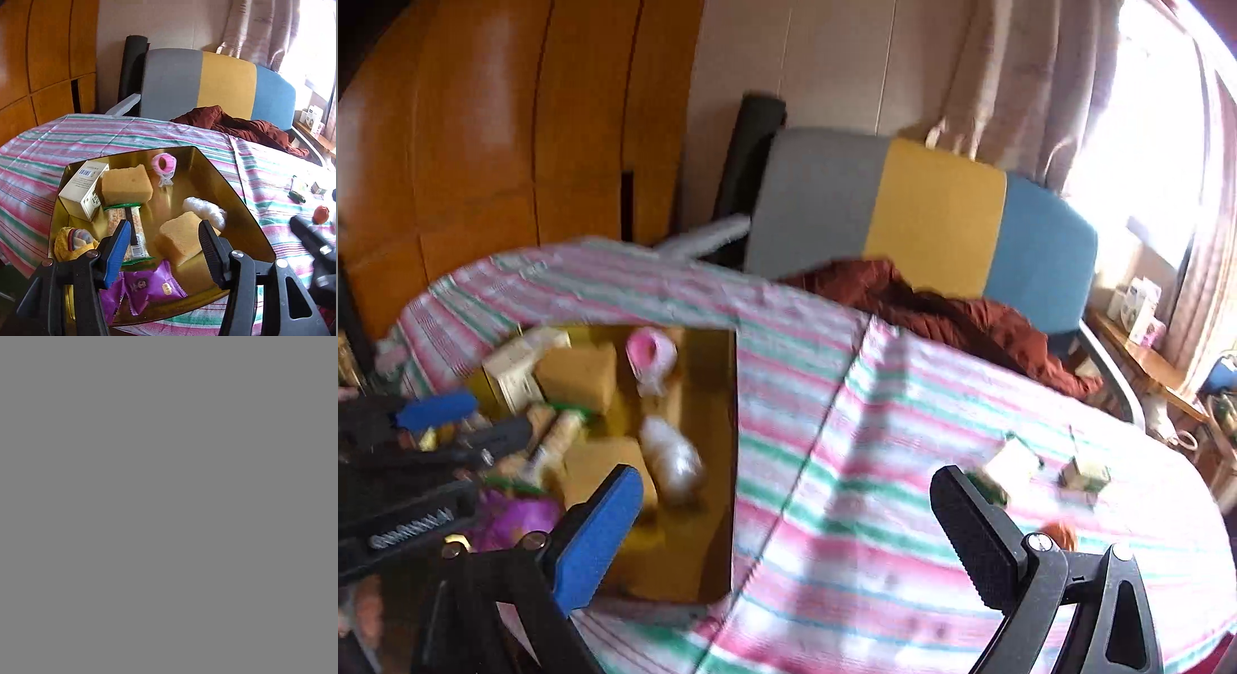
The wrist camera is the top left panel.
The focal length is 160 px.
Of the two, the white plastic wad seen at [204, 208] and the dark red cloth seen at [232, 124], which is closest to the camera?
That would be the white plastic wad.
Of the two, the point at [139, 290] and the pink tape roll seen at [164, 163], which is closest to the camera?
That would be the point at [139, 290].
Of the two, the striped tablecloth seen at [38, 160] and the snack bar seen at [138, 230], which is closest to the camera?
That would be the snack bar.
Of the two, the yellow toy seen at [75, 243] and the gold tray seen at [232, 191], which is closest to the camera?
That would be the yellow toy.
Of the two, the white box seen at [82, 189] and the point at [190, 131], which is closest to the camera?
That would be the white box seen at [82, 189].
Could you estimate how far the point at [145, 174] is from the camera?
27 cm or so.
